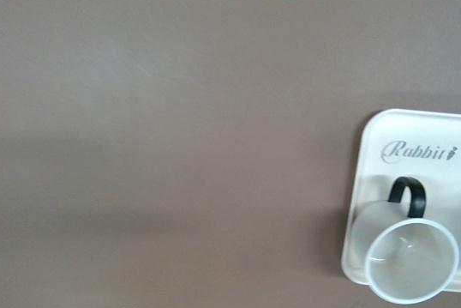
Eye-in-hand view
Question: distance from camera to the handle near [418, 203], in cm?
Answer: 33.1 cm

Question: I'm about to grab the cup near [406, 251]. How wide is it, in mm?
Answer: 86 mm

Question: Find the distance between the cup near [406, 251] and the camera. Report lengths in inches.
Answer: 16.8 in

